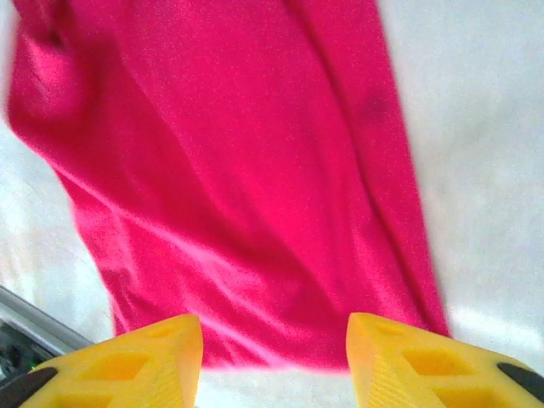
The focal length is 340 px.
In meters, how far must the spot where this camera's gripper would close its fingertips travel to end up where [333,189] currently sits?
0.09

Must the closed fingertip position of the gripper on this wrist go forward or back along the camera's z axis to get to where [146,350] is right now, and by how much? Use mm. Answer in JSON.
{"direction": "back", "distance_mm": 23}

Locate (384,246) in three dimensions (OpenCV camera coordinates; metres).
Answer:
(0.056, 0.020, 0.159)

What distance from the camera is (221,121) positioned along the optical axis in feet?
0.61

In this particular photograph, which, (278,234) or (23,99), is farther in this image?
(23,99)

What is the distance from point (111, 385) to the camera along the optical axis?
58mm

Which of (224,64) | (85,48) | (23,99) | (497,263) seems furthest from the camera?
(23,99)

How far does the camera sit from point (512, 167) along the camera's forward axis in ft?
0.45

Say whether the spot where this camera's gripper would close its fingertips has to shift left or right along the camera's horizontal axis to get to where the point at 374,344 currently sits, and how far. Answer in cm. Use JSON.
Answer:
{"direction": "right", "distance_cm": 2.1}

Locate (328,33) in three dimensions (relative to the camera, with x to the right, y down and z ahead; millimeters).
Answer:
(28, -78, 151)

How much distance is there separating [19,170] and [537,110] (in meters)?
0.39

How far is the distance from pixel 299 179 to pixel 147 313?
0.552 feet

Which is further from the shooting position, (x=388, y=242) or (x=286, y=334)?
(x=286, y=334)

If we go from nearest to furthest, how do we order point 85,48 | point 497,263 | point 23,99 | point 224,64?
point 497,263
point 224,64
point 85,48
point 23,99

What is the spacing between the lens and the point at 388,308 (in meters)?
0.17

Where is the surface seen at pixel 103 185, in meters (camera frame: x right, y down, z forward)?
(-0.121, -0.014, 0.244)

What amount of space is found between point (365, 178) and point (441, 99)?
46mm

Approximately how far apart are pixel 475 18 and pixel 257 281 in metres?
0.16

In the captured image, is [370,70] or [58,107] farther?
[58,107]

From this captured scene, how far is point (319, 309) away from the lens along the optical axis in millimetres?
184

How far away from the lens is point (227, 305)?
0.708ft

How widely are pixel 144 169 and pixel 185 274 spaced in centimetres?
7.8

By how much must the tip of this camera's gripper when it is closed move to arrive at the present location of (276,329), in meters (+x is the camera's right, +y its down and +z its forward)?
(0.004, 0.039, 0.105)

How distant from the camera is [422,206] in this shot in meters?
0.15

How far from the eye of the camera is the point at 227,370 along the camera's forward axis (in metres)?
0.23

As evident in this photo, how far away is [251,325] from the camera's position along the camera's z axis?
0.686 feet

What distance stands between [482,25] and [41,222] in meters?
0.36
